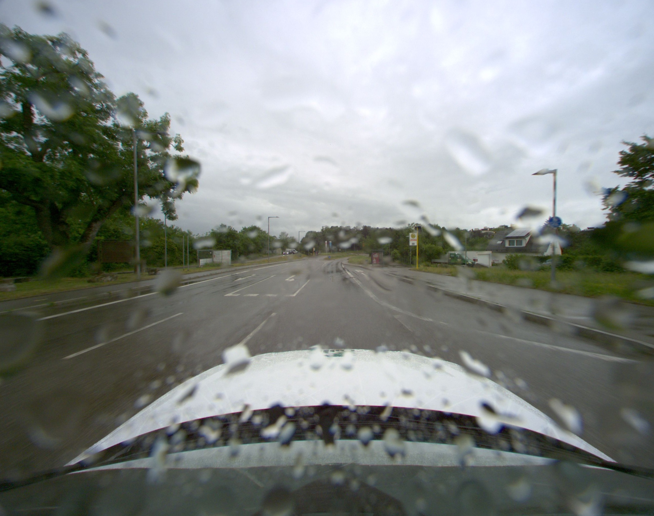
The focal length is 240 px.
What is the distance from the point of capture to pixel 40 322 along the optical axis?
546 centimetres

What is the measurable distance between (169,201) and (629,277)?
2749 cm

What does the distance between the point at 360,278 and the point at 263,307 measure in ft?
29.9

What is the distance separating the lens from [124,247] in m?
17.7

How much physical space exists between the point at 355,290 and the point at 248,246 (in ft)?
171

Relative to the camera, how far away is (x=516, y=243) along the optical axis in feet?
154

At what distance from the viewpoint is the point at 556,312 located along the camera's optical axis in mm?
5194

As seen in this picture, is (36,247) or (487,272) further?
(36,247)

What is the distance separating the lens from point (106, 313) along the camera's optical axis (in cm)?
616

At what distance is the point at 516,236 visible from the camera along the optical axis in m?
46.9

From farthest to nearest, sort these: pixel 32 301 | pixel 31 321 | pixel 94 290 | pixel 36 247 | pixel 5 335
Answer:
pixel 36 247 → pixel 94 290 → pixel 32 301 → pixel 31 321 → pixel 5 335

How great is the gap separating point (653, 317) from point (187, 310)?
34.1 feet

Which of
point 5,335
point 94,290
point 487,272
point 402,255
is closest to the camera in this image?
point 5,335

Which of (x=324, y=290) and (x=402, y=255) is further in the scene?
(x=402, y=255)

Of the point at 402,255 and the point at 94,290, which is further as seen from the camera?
the point at 402,255

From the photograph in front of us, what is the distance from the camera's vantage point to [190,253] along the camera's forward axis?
37811 mm

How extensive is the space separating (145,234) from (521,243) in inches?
2440

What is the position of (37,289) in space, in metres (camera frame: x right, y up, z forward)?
(-10.67, -1.19, 8.88)

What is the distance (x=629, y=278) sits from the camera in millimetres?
8656

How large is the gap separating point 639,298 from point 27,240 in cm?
3718

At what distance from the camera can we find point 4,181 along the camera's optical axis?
10.0 meters

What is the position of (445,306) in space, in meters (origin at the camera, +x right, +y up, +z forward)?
(3.22, -1.38, 6.90)

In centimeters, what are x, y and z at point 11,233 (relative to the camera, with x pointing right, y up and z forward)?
(-2982, 216, 2280)
